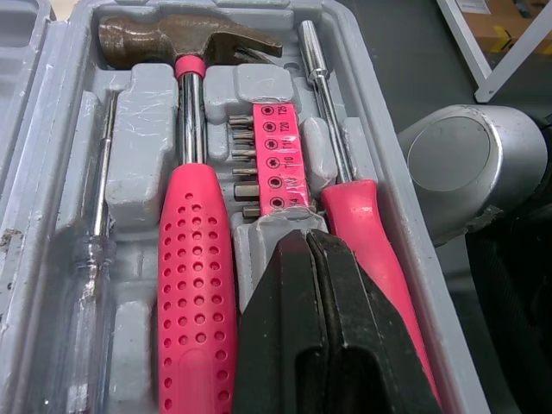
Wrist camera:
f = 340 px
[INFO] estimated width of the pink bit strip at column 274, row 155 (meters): 0.015
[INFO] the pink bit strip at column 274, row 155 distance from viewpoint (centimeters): 11.1
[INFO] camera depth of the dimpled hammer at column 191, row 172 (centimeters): 10.3
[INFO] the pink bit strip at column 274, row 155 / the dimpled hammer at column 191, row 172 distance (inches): 1.1
